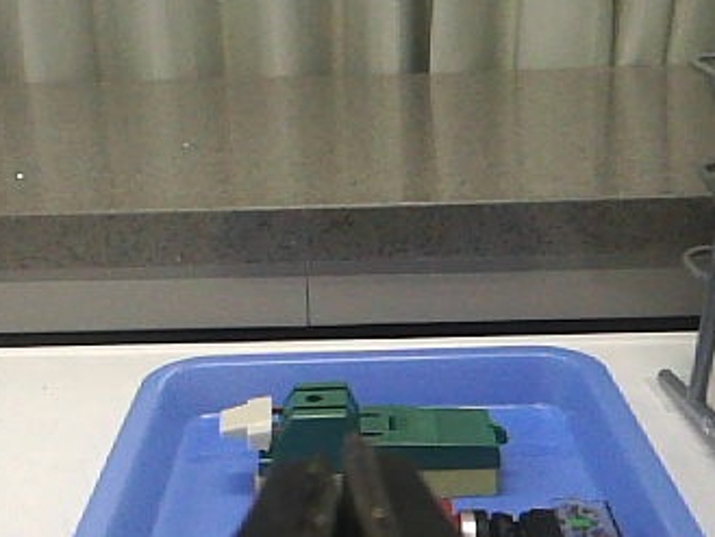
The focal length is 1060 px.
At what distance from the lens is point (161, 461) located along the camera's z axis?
1.814ft

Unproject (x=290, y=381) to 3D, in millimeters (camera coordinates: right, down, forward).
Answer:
(-39, 66, 620)

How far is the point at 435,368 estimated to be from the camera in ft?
2.03

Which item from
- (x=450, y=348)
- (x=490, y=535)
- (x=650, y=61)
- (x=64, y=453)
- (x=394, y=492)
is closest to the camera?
(x=394, y=492)

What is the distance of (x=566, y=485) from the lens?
20.98 inches

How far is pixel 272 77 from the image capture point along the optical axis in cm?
123.8

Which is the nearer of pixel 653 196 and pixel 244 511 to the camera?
pixel 244 511

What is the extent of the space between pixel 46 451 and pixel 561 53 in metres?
0.84

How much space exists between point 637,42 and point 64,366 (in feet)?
2.63

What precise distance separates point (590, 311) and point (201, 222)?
10.67 inches

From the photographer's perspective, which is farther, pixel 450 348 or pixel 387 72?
pixel 387 72

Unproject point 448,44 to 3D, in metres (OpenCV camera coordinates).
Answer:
(0.105, -0.258, 1.233)

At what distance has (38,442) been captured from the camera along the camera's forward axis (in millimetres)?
602

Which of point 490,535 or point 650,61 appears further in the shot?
point 650,61

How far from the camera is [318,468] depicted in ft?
0.37

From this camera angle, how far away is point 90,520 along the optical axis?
1.535 ft

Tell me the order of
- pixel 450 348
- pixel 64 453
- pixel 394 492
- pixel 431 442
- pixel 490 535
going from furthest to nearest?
pixel 450 348, pixel 64 453, pixel 431 442, pixel 490 535, pixel 394 492

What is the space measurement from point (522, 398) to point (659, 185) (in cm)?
19.7

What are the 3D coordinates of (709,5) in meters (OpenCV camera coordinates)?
(0.398, -0.297, 1.224)

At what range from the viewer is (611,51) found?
4.087 feet

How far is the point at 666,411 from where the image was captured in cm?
61.4

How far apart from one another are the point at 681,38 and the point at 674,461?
781 millimetres

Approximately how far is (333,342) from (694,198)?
254mm
